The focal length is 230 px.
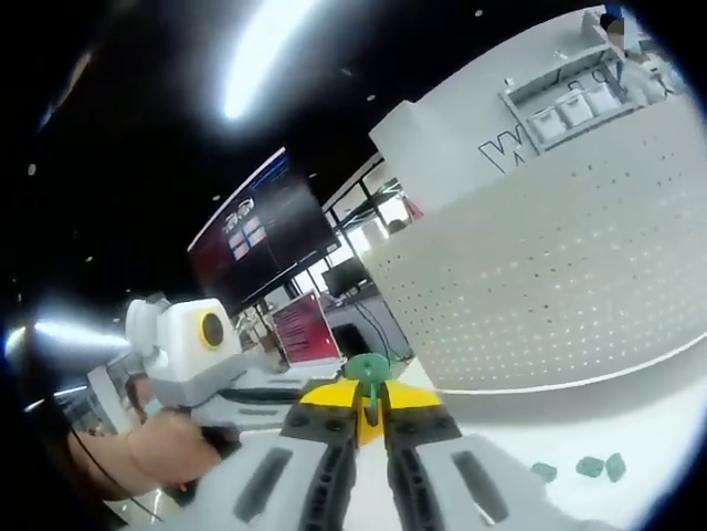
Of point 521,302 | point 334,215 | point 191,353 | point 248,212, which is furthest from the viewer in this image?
point 334,215

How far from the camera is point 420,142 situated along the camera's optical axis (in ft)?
7.993

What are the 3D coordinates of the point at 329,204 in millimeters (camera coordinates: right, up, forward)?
(-804, 1438, 4781)

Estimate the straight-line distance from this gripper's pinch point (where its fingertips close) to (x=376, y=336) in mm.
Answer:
2633

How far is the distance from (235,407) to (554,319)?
383mm

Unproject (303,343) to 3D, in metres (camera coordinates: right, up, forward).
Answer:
(-0.232, -0.258, 0.794)

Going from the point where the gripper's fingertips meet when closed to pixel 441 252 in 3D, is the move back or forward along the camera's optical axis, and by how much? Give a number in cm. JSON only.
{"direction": "forward", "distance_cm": 22.1}

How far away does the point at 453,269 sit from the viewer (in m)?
0.345

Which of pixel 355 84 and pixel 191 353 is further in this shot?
pixel 355 84

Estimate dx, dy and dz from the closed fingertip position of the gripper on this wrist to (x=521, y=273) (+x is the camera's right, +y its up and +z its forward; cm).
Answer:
(20.2, 5.3, 14.5)

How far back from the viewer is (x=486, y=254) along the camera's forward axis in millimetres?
300

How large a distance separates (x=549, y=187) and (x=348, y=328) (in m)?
2.689

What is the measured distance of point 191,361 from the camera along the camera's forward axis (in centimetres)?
10.4

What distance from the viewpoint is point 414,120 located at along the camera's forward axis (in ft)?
7.725

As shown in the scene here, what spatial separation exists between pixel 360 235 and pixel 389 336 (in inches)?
103.77

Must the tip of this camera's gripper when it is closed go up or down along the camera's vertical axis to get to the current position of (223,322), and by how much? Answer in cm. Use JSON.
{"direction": "up", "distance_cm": 1.9}

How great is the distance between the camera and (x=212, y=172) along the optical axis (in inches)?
79.12

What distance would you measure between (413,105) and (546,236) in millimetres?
2903

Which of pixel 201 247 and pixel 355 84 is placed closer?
pixel 201 247

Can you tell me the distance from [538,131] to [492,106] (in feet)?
2.976

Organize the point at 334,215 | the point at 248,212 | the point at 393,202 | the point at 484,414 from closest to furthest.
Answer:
the point at 484,414, the point at 248,212, the point at 393,202, the point at 334,215

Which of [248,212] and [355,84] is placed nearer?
[248,212]

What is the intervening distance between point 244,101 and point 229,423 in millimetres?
2010

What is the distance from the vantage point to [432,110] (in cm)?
230.4

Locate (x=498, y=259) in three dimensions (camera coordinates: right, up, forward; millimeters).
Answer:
(182, 17, 289)

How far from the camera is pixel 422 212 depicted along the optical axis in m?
2.788

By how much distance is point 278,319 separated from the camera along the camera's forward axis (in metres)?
0.875
